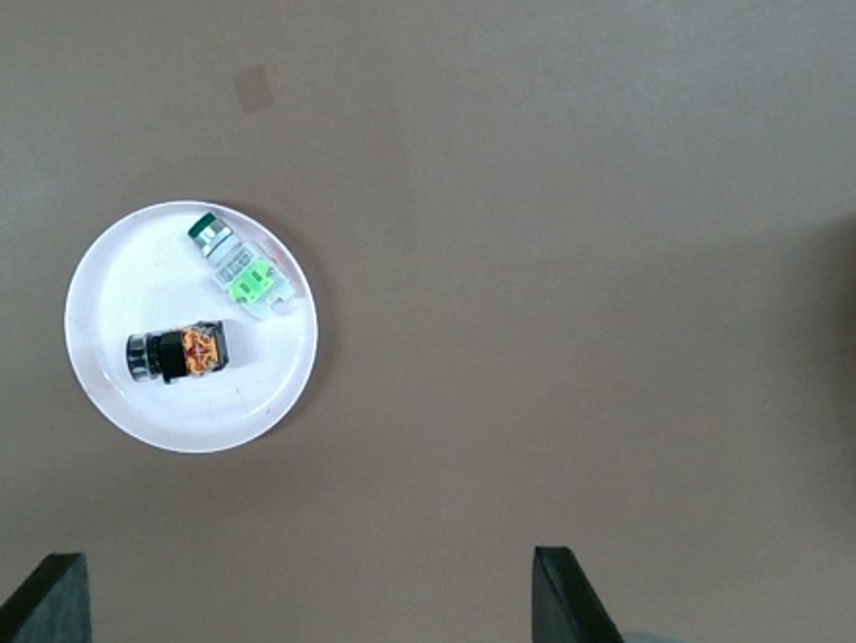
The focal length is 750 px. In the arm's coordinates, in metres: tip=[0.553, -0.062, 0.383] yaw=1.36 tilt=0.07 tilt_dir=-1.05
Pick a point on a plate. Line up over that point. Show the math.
Plate: pixel (96, 317)
Spot straight below the gripper: (378, 294)
Gap right in the picture ≈ -0.211 m
Gap up in the picture ≈ -0.014 m
Picture right, in the arm's axes = (cos(yaw), sin(yaw)) = (cos(1.36), sin(1.36)) = (0.209, 0.978)
Picture up, in the arm's axes = (-sin(yaw), cos(yaw)) = (-0.978, 0.209)
Move = gap right × picture right + gap up × picture up = -0.211 × (0.209, 0.978) + (-0.014) × (-0.978, 0.209) = (-0.030, -0.209) m
Goal = tip + move = (0.553, -0.062) + (-0.030, -0.209) = (0.523, -0.271) m
Distance to move = √((-0.030)² + (-0.209)²) = 0.211 m
Lined up before moving (within 0.02 m)? 0.211 ≥ 0.02, so no
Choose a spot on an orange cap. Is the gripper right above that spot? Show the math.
Orange cap: pixel (187, 354)
Spot straight below the gripper: (378, 294)
Gap right in the picture ≈ -0.134 m
Gap up in the picture ≈ -0.037 m
Picture right, in the arm's axes = (cos(yaw), sin(yaw)) = (cos(1.36), sin(1.36)) = (0.209, 0.978)
Picture up, in the arm's axes = (-sin(yaw), cos(yaw)) = (-0.978, 0.209)
Move = gap right × picture right + gap up × picture up = -0.134 × (0.209, 0.978) + (-0.037) × (-0.978, 0.209) = (0.008, -0.139) m
Goal = tip + move = (0.553, -0.062) + (0.008, -0.139) = (0.561, -0.201) m
Distance to move = √(0.008² + (-0.139)²) = 0.139 m
Lined up (within 0.02 m)? 0.139 ≥ 0.02, so no
